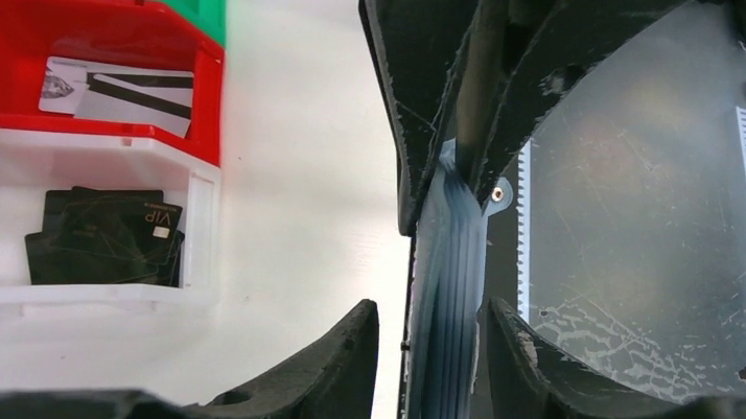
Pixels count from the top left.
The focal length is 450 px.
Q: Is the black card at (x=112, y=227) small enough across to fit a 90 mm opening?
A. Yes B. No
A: A.
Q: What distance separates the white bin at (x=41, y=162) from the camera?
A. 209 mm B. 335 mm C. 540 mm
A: B.
